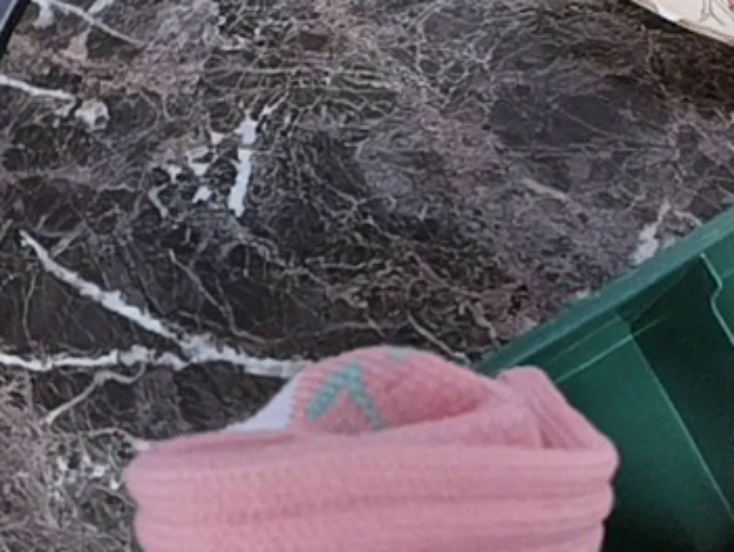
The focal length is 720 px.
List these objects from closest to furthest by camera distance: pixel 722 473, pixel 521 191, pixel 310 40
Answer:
1. pixel 722 473
2. pixel 521 191
3. pixel 310 40

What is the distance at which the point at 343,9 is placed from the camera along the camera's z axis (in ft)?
0.90

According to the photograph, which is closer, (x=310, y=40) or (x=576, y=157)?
(x=576, y=157)

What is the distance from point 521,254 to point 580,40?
93 mm

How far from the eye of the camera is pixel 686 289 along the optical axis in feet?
0.58

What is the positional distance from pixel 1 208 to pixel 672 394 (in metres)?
0.26

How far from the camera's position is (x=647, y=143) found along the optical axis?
0.25 meters

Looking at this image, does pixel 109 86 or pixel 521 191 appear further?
pixel 109 86

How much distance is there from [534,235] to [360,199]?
62 millimetres

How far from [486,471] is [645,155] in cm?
22.0

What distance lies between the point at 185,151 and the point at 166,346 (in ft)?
0.24

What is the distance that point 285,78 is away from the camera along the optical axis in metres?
0.27

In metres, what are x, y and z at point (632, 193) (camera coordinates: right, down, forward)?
(0.096, -0.031, 0.247)

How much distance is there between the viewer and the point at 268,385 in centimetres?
24.0

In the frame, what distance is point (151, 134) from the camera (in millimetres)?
268

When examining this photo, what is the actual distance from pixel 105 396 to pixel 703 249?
20.0 centimetres

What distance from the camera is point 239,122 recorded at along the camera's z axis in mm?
266

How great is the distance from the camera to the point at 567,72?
0.26 m

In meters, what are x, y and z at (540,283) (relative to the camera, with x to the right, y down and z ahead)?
(0.060, 0.002, 0.242)

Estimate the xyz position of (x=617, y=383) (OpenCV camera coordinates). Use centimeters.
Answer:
(8.4, 3.5, 22.9)

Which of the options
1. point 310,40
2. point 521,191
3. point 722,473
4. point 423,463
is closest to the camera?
point 423,463

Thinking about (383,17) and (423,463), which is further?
(383,17)

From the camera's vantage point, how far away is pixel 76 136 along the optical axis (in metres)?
0.27
